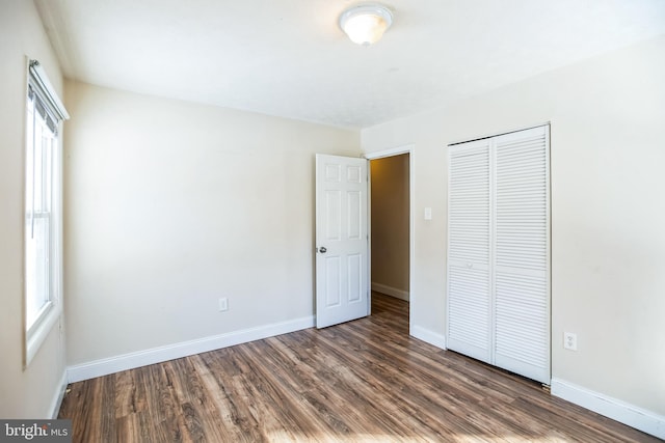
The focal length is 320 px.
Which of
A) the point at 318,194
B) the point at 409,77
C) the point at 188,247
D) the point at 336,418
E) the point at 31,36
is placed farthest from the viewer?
the point at 318,194

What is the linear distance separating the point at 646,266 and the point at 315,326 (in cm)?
298

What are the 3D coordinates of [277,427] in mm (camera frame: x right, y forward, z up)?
(-342, 2008, -1297)

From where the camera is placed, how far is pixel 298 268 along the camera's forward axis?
3.72m

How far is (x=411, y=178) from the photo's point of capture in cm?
344

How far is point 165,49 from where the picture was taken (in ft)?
6.74

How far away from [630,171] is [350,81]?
1993 millimetres

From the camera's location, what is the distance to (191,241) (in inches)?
119

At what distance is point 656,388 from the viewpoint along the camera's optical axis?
1.93m

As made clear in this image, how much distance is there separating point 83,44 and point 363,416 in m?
2.97

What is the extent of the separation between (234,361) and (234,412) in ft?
2.54

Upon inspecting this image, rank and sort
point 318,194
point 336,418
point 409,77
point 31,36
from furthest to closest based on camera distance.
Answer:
point 318,194 → point 409,77 → point 336,418 → point 31,36

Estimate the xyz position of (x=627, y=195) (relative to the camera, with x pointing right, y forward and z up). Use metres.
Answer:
(1.87, 2.03, 0.16)

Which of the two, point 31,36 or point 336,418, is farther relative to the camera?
point 336,418

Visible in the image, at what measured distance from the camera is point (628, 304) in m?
2.03

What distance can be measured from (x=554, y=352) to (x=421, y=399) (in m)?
1.05

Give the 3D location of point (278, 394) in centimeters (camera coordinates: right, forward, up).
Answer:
(-40, 237, -129)

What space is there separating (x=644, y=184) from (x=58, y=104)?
3729mm

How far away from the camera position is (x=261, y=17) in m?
1.71

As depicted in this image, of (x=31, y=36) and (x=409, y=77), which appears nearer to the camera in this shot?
(x=31, y=36)

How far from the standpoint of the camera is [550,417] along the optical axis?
2.08m

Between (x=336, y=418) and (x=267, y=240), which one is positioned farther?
(x=267, y=240)

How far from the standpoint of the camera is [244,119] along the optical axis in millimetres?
3307
